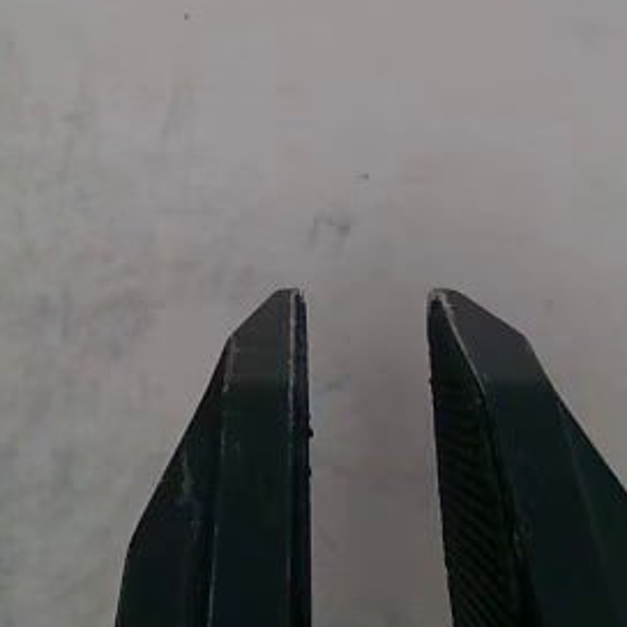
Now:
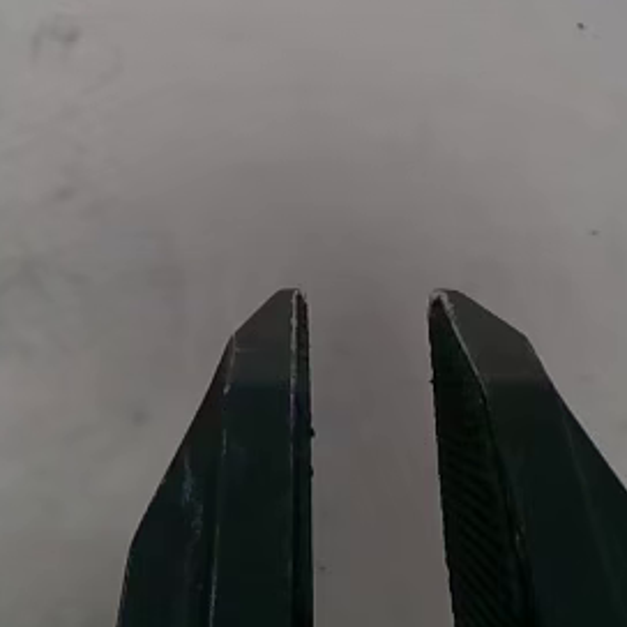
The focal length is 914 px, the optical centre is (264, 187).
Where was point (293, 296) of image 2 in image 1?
on the gripper
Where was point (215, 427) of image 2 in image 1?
on the gripper
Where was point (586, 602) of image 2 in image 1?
on the gripper
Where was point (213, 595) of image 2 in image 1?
on the gripper
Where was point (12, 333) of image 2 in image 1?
hidden
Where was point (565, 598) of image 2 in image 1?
on the gripper
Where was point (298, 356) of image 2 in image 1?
on the gripper
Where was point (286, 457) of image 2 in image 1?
on the gripper
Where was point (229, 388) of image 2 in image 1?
on the gripper
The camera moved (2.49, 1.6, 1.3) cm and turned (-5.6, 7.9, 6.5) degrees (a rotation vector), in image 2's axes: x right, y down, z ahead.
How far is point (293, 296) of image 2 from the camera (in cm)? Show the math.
Match in image 1: it moves with the camera, so can't triangulate
Depth ≈ 9.9 cm
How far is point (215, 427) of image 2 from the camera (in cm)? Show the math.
Match in image 1: it moves with the camera, so can't triangulate
Depth ≈ 7.6 cm
